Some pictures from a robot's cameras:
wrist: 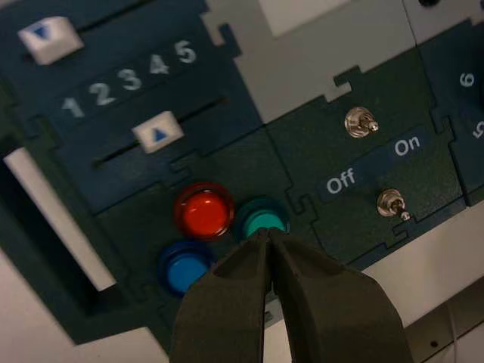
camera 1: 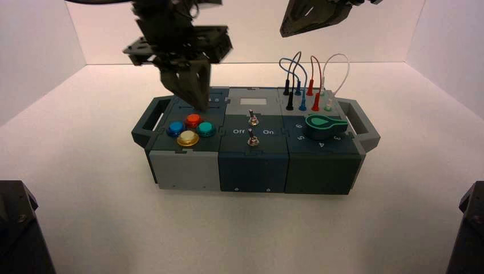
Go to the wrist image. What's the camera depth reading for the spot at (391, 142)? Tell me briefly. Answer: The depth at the spot at (391, 142) is 19.0 centimetres.
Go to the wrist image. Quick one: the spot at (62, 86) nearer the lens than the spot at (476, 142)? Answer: Yes
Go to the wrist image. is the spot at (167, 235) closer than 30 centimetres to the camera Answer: Yes
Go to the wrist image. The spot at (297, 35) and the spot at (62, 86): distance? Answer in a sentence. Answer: The distance from the spot at (297, 35) to the spot at (62, 86) is 11.8 centimetres.
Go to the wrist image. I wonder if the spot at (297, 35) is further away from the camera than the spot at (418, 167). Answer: No
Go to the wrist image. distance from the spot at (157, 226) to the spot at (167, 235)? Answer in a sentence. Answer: A string stretched from the spot at (157, 226) to the spot at (167, 235) would measure 0.8 centimetres.
